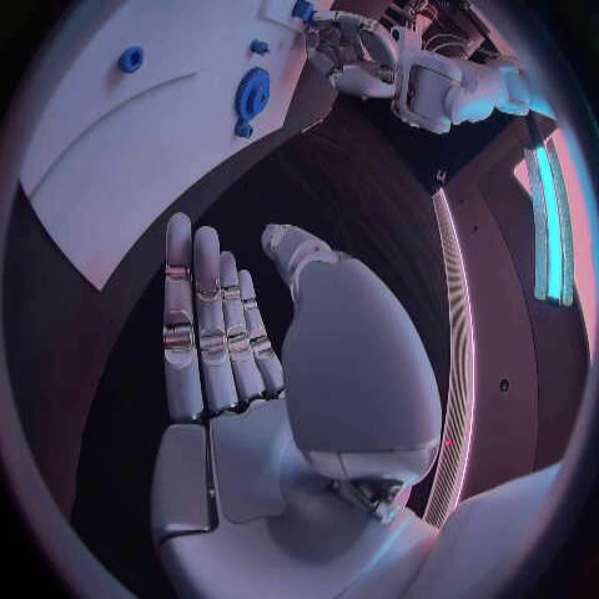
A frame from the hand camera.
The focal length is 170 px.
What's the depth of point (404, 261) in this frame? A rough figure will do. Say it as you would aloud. One hundred twenty-one centimetres.
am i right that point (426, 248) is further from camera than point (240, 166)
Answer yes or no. Yes.
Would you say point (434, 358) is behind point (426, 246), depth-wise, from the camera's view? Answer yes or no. No.
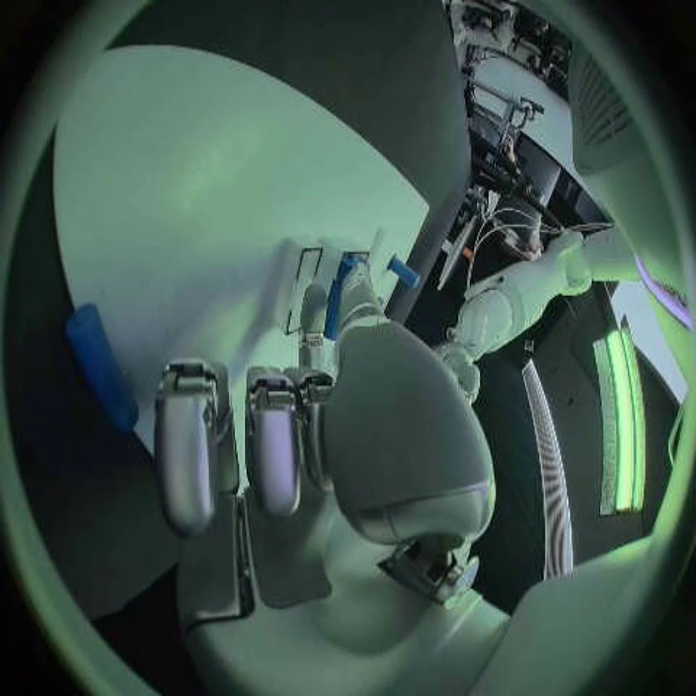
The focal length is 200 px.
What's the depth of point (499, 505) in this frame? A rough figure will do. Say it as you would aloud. Ninety-two centimetres.
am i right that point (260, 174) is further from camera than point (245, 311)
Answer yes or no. No.
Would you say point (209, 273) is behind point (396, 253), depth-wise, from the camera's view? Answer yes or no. No.
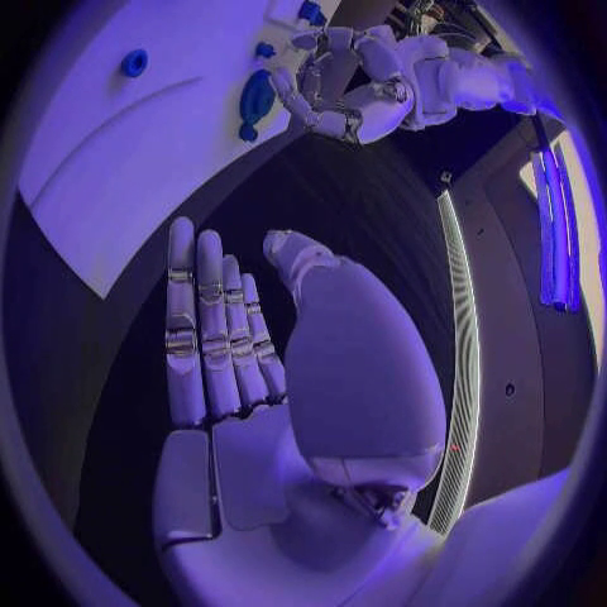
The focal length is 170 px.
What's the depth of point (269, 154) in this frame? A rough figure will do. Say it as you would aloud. Thirty-three centimetres.
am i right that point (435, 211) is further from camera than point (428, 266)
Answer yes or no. Yes.
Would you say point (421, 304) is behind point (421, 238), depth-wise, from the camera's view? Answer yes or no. No.
